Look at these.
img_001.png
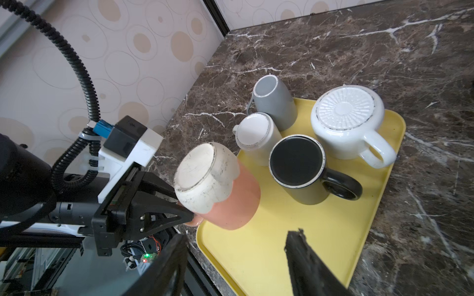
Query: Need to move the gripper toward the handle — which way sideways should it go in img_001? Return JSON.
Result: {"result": "right"}
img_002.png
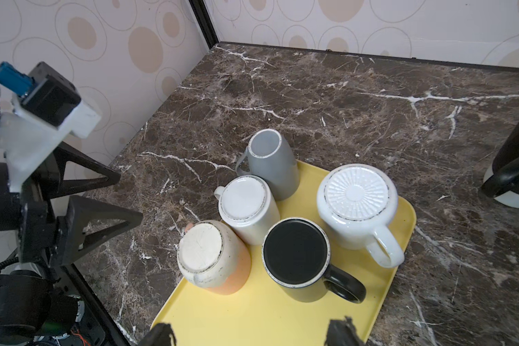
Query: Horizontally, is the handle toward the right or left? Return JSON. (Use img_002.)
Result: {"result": "right"}
